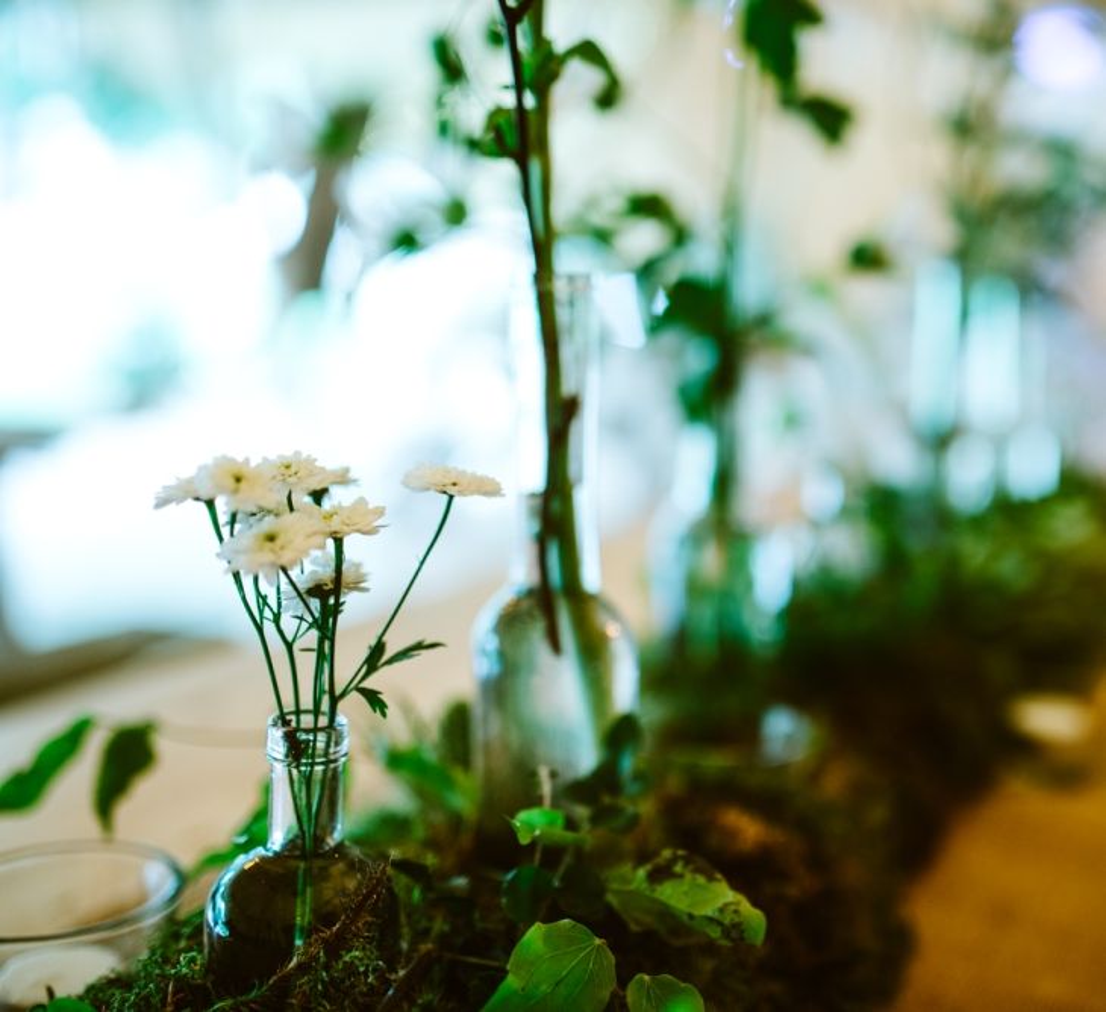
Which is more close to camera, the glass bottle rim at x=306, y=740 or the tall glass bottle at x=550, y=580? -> The glass bottle rim sits closer.
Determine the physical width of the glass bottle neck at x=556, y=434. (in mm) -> I'd say 34 millimeters.
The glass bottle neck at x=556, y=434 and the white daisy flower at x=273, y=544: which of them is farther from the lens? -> The glass bottle neck is the farther one.
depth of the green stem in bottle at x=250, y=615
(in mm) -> Close to 576 millimeters.
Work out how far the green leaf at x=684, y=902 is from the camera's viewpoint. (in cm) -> Depth: 63.5 centimeters.
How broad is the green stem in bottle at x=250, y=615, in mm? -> Roughly 3 millimeters.
